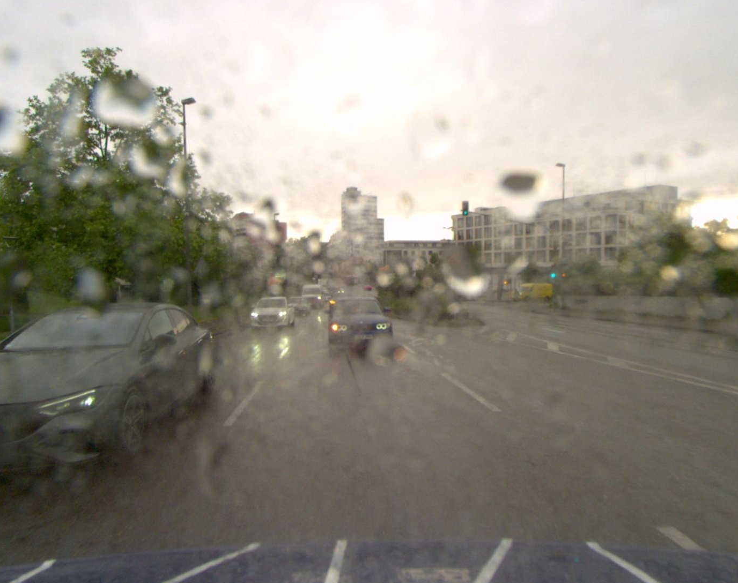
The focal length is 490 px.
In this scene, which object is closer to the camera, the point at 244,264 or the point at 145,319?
the point at 145,319

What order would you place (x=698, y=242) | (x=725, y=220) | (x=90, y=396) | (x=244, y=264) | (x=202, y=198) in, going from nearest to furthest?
(x=90, y=396) < (x=202, y=198) < (x=244, y=264) < (x=698, y=242) < (x=725, y=220)

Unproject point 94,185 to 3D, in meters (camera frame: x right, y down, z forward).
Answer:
(-15.37, -5.89, 26.31)

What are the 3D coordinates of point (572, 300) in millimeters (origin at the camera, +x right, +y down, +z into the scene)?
(13644, 630, 34203)

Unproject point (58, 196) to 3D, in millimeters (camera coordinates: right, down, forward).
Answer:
(-17773, -5415, 26834)

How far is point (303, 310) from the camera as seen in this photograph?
109 feet

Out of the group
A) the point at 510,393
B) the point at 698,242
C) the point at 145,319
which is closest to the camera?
the point at 145,319

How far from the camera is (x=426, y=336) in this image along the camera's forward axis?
17454mm

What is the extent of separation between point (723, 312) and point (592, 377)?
14.6 metres

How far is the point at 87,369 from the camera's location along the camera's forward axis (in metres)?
4.73

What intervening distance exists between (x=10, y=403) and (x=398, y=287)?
31997mm

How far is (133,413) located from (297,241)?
2651 inches

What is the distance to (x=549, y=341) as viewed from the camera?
50.7 feet

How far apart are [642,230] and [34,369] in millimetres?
67162

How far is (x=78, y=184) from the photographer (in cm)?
2524

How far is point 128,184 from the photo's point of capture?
24.1 m

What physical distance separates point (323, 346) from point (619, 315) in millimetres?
19679

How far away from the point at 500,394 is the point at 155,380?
515 cm

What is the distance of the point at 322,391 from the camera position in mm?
8155

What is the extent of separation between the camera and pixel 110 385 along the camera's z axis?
14.5 ft

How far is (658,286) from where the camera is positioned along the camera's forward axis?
24297 mm

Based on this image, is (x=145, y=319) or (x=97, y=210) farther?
(x=97, y=210)

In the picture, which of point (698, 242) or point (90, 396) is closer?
point (90, 396)
